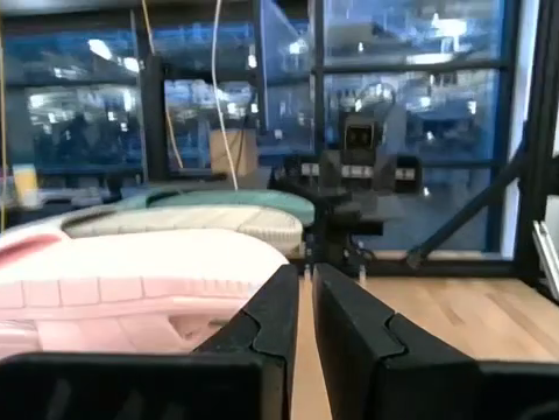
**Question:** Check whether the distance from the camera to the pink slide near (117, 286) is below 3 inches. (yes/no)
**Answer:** no

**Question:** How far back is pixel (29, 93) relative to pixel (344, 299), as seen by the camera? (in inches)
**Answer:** 107.5 inches

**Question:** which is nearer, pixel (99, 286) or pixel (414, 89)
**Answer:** pixel (99, 286)

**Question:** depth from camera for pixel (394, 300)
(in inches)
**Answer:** 25.8 inches

